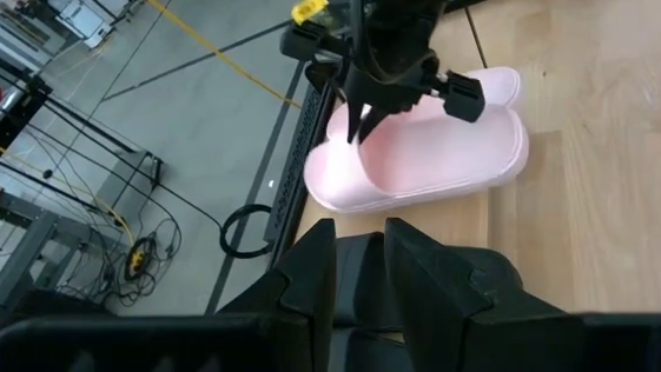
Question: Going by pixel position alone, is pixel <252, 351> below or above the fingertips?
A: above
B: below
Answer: B: below

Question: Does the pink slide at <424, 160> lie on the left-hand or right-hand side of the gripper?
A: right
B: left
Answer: A: right

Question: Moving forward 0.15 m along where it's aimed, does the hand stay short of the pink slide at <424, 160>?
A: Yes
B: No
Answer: A: Yes

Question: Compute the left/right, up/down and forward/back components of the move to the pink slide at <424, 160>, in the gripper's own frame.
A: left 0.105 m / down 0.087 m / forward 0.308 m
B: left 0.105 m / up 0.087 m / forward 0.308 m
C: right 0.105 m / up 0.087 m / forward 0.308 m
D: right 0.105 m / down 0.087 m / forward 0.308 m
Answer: D: right 0.105 m / down 0.087 m / forward 0.308 m

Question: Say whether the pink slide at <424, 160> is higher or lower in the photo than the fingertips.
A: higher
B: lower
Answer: A: higher

